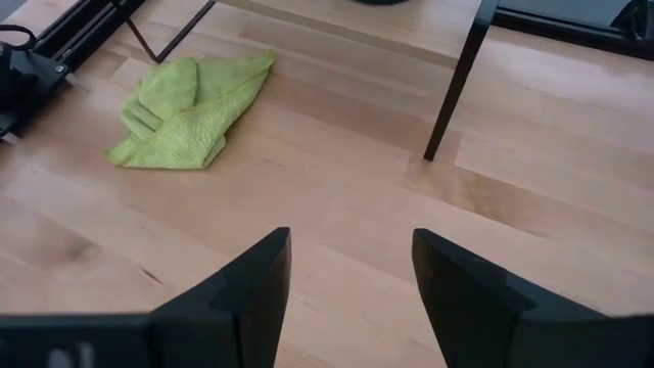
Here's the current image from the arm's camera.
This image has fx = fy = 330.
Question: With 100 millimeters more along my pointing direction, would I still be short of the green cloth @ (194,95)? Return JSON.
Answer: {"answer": true}

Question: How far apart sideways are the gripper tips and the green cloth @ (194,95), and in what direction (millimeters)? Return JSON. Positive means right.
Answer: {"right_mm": -181}

